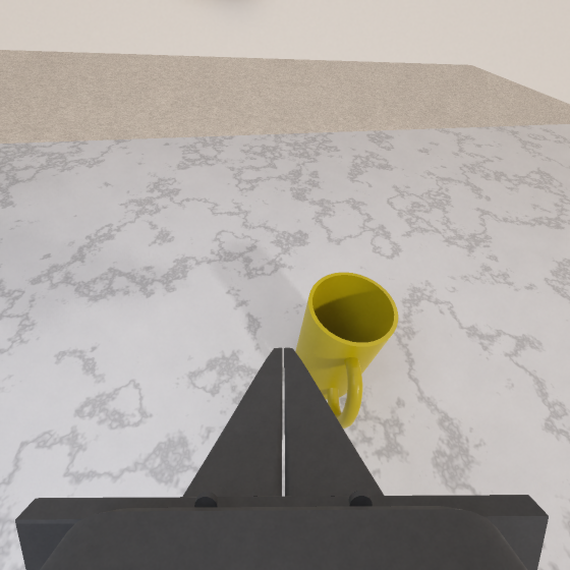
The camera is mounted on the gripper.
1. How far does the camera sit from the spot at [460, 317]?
about 34.2 cm
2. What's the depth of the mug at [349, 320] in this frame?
about 26.2 cm
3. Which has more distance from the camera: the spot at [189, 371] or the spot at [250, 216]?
the spot at [250, 216]
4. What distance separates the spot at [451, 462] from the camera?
about 23.9 cm
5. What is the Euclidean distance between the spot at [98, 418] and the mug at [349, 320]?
about 24.2 cm
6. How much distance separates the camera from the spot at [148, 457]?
about 22.4 cm
